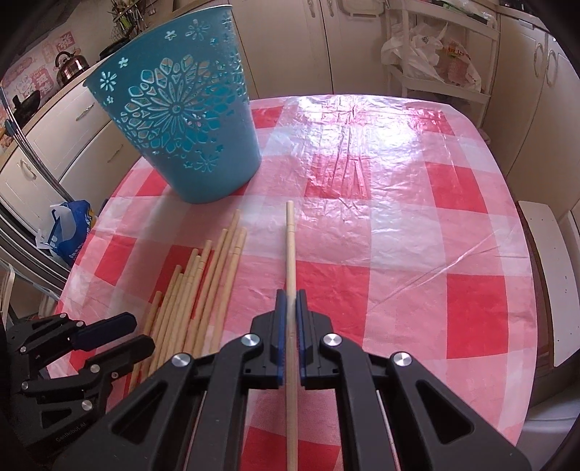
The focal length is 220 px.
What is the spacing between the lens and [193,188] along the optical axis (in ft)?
0.59

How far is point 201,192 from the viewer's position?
186 mm

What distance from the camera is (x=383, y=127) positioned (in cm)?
21.0

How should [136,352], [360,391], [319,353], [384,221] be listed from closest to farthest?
[360,391], [319,353], [136,352], [384,221]

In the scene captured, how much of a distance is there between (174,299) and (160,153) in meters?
0.11

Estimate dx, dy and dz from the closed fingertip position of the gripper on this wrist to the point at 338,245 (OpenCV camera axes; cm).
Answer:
(3.1, -3.4, 2.2)

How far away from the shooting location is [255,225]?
17.4 cm

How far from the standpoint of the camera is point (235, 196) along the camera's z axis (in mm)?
195

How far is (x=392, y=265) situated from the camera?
135 millimetres

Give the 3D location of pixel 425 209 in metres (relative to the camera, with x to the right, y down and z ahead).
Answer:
(0.105, -0.025, 0.150)

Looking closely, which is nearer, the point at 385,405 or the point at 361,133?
the point at 385,405

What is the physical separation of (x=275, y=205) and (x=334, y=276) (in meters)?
0.08

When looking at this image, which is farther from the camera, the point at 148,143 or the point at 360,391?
the point at 148,143

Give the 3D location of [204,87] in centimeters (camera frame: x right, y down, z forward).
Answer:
(-5.7, -10.1, 11.1)

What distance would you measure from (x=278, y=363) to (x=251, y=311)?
0.07 metres

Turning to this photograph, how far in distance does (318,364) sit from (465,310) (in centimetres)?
10.9

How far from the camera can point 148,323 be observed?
0.14 metres

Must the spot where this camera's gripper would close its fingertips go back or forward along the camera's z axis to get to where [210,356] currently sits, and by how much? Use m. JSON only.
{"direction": "back", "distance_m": 0.054}

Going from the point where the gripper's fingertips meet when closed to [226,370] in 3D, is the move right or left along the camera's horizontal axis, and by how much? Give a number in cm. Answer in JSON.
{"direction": "left", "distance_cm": 2.3}

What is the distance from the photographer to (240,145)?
171 millimetres

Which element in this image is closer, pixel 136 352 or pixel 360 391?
pixel 360 391

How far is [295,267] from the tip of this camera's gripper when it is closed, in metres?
0.03

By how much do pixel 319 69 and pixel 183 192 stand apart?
3.063 feet

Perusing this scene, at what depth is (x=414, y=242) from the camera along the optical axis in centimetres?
14.0

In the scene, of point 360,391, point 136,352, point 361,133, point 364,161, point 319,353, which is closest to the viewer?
point 360,391

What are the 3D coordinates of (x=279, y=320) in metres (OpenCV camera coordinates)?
(-0.005, 0.034, 0.092)

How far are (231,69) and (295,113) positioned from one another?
151 mm
